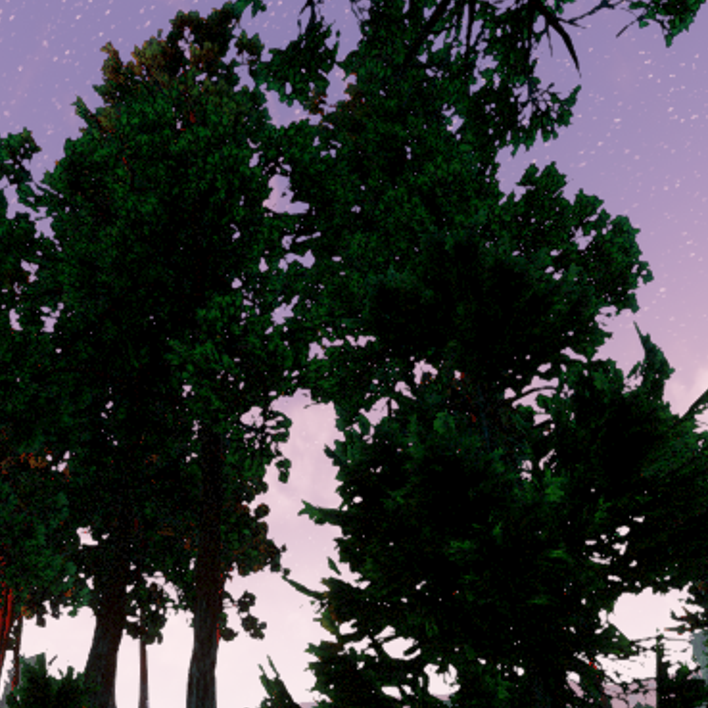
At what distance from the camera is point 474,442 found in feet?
16.8

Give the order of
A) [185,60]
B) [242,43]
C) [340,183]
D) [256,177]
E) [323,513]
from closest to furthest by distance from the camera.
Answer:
[323,513] < [256,177] < [340,183] < [242,43] < [185,60]

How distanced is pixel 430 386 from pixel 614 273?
5068mm

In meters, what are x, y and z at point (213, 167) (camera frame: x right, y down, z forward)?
(-3.55, -4.47, 15.48)

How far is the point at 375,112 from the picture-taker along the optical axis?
1726 cm

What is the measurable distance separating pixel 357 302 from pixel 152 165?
7.35 m

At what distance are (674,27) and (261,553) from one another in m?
35.7

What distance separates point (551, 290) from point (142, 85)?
725 inches

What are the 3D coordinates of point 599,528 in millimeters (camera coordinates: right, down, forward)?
(1947, 1445, 5098)

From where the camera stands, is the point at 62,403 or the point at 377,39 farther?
the point at 62,403

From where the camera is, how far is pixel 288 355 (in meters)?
13.1

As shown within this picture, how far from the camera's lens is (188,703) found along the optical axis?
12.7 meters

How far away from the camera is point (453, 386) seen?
4632 centimetres

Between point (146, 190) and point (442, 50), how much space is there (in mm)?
10073

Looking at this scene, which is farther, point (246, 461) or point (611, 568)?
point (246, 461)

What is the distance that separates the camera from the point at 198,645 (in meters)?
13.4

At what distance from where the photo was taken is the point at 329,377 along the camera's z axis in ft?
40.7

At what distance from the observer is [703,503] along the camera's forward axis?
231 inches

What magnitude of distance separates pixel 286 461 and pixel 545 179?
830cm

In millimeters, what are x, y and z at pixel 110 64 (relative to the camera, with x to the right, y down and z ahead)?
(-7862, -9038, 19999)

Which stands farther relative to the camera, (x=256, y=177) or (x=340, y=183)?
(x=340, y=183)

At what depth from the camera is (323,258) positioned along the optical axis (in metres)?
17.5

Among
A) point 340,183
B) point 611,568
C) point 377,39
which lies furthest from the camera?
point 340,183
